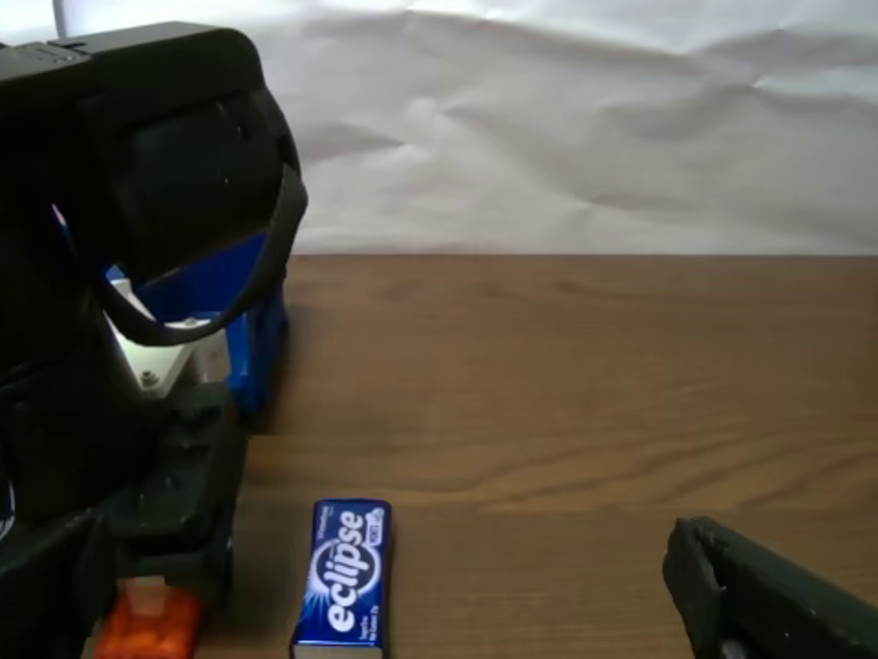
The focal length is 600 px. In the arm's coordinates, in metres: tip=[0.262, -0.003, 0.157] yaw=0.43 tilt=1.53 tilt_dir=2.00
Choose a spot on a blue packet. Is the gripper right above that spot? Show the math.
Blue packet: pixel (339, 632)
Where the gripper would land: below the image
Error right in the image ≈ -0.024 m
Error up in the image ≈ 0.074 m
Image right, in the arm's axes = (cos(yaw), sin(yaw)) = (cos(0.43), sin(0.43)) = (0.909, 0.417)
Image up, in the arm's axes = (-sin(yaw), cos(yaw)) = (-0.417, 0.909)
Move = error right * image right + error up * image up = -0.024 * (0.909, 0.417) + 0.074 * (-0.417, 0.909) = (-0.053, 0.057) m
Target = tip + move = (0.262, -0.003) + (-0.053, 0.057) = (0.209, 0.054) m
Distance to move = sqrt((-0.053)^2 + 0.057^2) = 0.078 m
Lined up (within 0.02 m)? 0.078 >= 0.02, so no
